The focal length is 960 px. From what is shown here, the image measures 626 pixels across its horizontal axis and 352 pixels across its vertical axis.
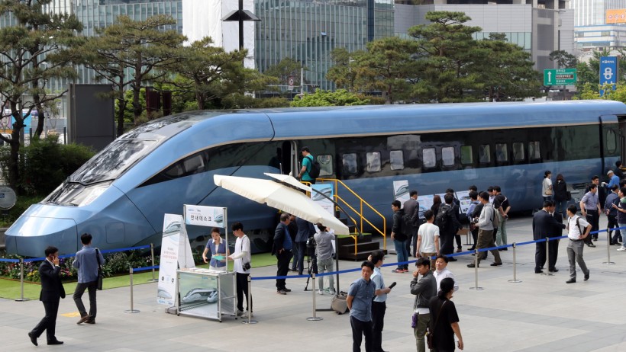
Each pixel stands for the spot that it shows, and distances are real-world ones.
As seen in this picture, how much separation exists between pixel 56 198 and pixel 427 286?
11752mm

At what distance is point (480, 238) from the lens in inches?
846

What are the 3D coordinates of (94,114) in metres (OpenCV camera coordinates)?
(-7.05, -1.98, 31.03)

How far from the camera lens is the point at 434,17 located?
62.1m

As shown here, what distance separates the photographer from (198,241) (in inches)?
908

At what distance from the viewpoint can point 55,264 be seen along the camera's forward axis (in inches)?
593

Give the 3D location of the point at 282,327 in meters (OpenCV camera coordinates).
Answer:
(-0.49, 2.46, 15.63)

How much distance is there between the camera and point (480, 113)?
2916 cm

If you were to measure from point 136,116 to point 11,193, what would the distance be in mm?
7983

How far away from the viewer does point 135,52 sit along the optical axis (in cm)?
3253

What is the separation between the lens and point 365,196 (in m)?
25.9

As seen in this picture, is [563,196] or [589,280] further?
[563,196]

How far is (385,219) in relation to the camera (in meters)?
25.3

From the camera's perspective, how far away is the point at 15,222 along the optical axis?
71.3 ft

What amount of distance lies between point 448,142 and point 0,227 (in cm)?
1269

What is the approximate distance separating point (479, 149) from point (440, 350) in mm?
18328

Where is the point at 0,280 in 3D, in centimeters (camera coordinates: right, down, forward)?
(-685, 230, 2109)

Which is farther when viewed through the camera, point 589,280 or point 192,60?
point 192,60

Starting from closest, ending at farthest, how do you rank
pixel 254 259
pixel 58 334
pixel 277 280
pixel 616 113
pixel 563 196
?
pixel 58 334, pixel 277 280, pixel 254 259, pixel 563 196, pixel 616 113

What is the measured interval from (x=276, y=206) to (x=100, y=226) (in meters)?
6.20

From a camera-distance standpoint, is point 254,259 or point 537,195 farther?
point 537,195

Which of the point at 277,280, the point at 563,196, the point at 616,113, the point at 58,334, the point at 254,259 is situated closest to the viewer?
the point at 58,334

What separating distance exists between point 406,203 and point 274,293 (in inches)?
175
